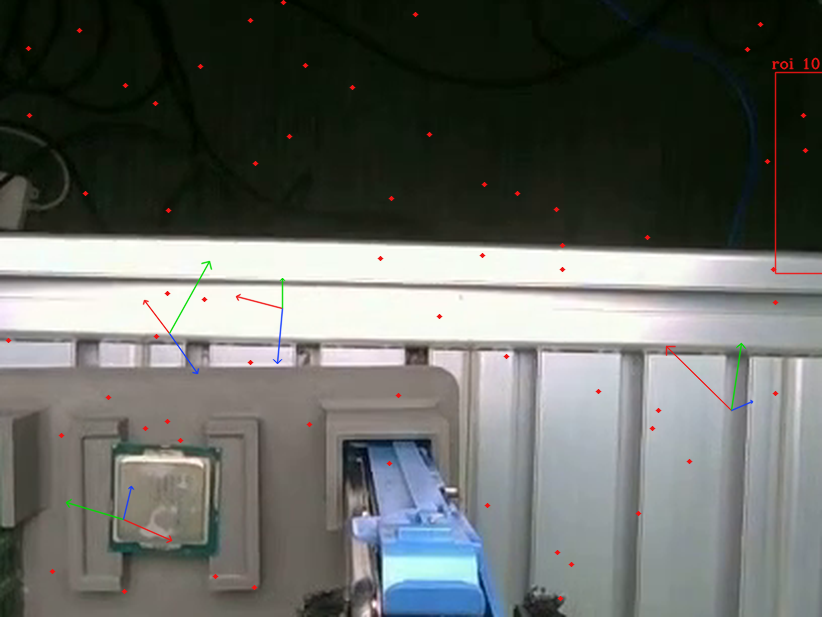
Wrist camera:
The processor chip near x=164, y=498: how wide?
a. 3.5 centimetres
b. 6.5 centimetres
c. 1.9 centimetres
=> a. 3.5 centimetres
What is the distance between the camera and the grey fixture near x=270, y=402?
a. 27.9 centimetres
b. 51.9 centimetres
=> a. 27.9 centimetres
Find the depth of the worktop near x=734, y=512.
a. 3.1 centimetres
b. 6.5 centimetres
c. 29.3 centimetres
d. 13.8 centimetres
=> c. 29.3 centimetres
